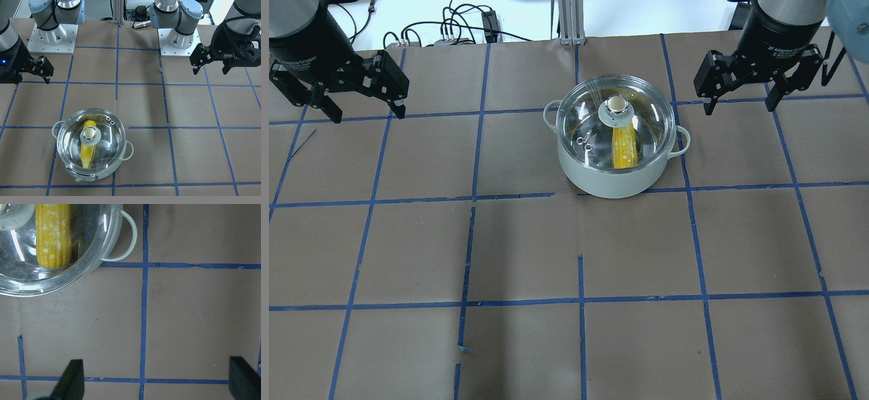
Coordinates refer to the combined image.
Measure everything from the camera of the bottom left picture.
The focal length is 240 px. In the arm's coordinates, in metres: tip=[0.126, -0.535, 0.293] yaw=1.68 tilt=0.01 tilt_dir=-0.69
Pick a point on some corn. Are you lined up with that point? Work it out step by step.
Corn: pixel (54, 225)
Spot straight below the gripper: (145, 287)
Gap right in the image: about -0.130 m
Gap up in the image: about 0.111 m
Image right, in the arm's axes = (cos(yaw), sin(yaw)) = (cos(1.68), sin(1.68)) = (-0.109, 0.994)
Image up, in the arm's axes = (-sin(yaw), cos(yaw)) = (-0.994, -0.109)
Move = gap right * image right + gap up * image up = -0.130 * (-0.109, 0.994) + 0.111 * (-0.994, -0.109) = (-0.096, -0.141) m
New position = tip + move = (0.126, -0.535) + (-0.096, -0.141) = (0.030, -0.676) m
Distance to move = sqrt((-0.096)^2 + (-0.141)^2) = 0.171 m
Lined up (within 0.02 m)? 0.171 >= 0.02, so no
